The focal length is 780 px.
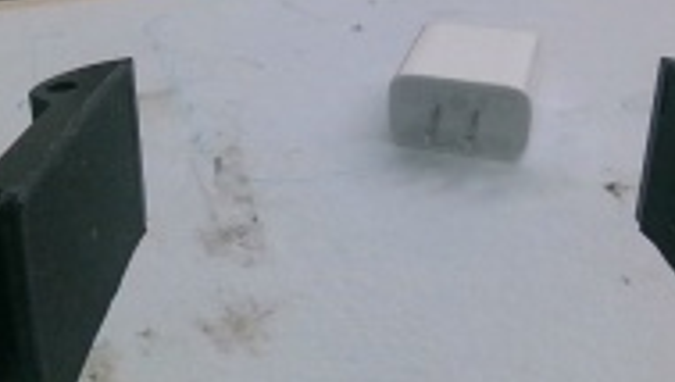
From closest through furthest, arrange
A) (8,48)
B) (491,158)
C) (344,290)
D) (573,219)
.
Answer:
(344,290)
(573,219)
(491,158)
(8,48)

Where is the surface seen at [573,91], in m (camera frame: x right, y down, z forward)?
(0.092, -0.039, 0.301)

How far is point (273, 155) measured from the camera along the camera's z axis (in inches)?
10.48

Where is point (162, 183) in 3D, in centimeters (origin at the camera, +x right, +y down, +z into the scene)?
(-5.7, -0.3, 25.4)

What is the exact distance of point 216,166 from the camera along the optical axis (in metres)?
0.263

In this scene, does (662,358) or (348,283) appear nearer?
(662,358)

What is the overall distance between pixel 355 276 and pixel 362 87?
0.369 ft

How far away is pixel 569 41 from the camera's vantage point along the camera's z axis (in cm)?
34.0

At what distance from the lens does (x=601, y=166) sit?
257 mm

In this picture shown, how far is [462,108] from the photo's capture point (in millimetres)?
255

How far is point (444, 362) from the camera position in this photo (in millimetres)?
189

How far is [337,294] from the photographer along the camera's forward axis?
8.22 inches

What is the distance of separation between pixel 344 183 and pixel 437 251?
0.043m

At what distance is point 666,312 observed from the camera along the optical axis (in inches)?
7.92

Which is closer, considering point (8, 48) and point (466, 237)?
point (466, 237)

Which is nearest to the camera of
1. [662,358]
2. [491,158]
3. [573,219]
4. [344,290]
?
[662,358]

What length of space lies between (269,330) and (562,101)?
15.6cm

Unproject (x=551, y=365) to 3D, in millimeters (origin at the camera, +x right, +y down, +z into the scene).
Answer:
(50, 40, 188)

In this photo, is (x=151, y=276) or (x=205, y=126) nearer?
(x=151, y=276)

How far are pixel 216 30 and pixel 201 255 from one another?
16.6 centimetres

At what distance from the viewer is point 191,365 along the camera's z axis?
0.190 meters

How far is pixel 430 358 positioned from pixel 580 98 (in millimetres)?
148

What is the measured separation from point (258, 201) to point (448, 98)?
0.071m
